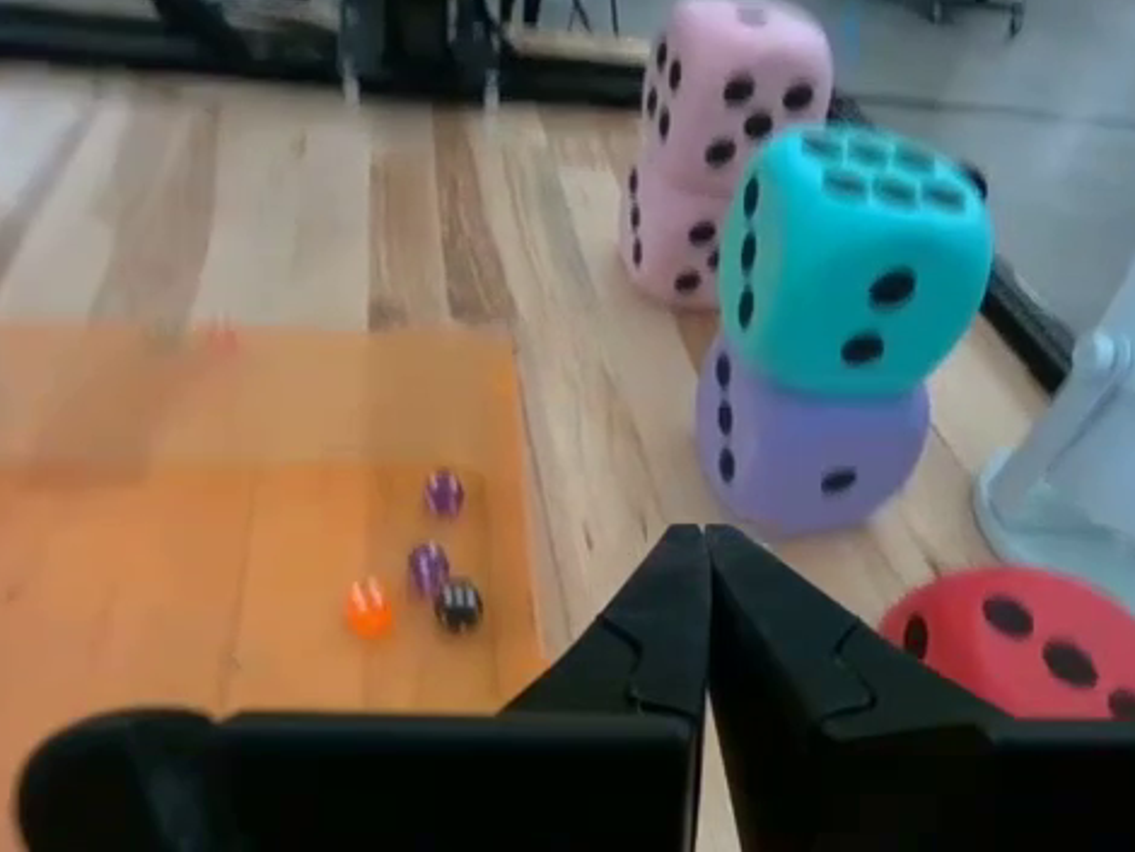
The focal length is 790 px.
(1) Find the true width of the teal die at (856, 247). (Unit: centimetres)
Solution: about 10.3 cm
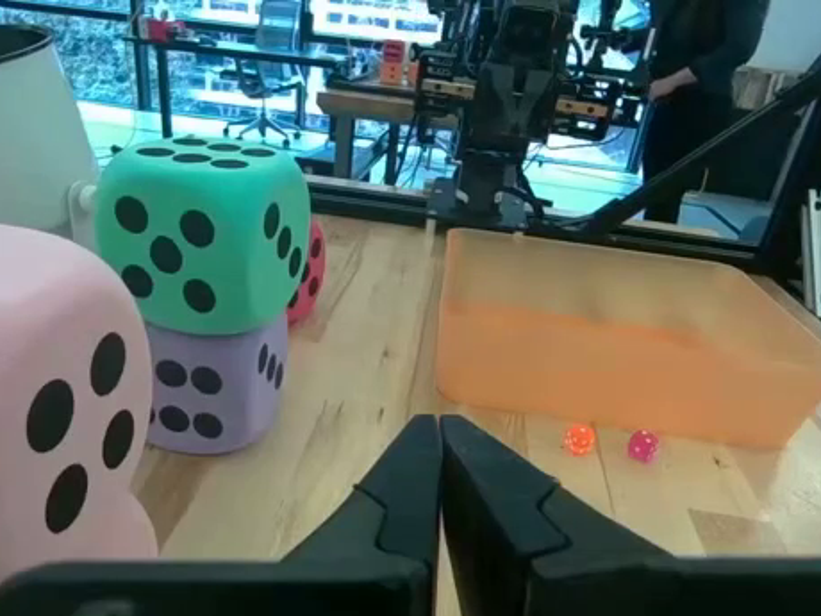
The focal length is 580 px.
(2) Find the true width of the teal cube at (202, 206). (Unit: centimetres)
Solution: about 10.1 cm
